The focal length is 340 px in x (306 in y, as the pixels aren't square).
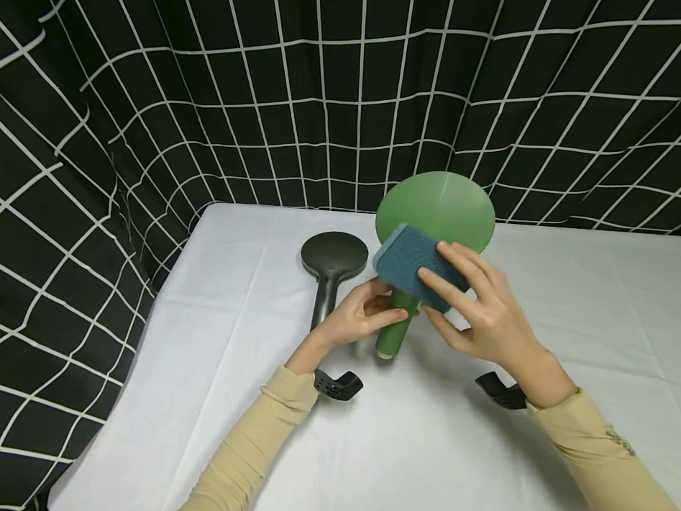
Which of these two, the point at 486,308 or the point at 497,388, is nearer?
the point at 486,308

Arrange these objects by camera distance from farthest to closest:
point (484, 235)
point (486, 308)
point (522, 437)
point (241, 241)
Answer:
point (241, 241)
point (522, 437)
point (484, 235)
point (486, 308)

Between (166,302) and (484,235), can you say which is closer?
(484,235)

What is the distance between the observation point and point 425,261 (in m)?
0.377

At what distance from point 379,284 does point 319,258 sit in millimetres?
191

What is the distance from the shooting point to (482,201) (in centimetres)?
40.3

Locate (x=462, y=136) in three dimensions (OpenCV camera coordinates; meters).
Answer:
(0.176, -0.193, 0.527)

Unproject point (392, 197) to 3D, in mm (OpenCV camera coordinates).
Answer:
(61, -77, 418)

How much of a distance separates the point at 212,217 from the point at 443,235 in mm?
469

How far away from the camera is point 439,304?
0.385 metres

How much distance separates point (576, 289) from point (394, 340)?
0.339m

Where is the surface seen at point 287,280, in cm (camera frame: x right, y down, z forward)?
(-9.3, 5.0, 59.8)

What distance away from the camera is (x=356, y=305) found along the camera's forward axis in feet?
1.377

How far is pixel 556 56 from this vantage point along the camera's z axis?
44.4cm

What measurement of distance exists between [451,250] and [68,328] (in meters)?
0.429

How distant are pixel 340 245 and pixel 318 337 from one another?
276 mm

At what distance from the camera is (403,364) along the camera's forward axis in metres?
0.511

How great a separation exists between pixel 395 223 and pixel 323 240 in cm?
26.0

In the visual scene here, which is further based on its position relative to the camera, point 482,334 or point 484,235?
point 484,235

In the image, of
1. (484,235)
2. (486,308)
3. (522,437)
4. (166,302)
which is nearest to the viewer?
(486,308)

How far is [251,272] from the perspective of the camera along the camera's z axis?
0.604m

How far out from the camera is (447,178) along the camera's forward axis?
41.2cm

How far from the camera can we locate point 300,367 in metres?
0.402
